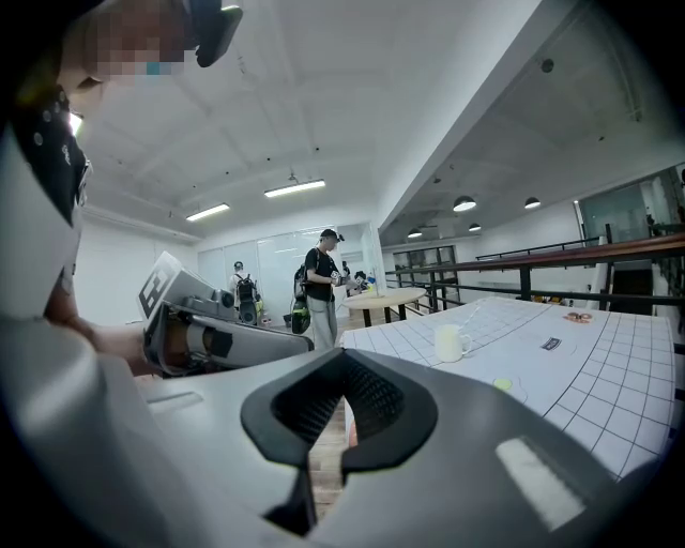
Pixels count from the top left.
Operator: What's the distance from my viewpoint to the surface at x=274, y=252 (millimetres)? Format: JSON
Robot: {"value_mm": 3990}
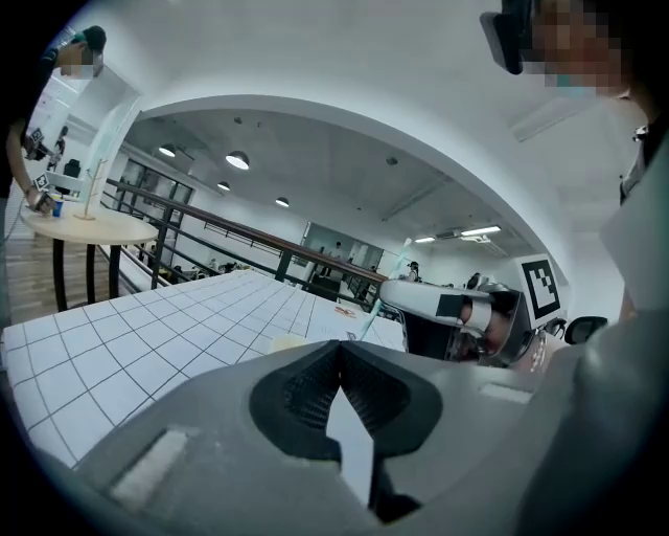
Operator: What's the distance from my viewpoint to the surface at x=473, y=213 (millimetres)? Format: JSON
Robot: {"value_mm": 3208}
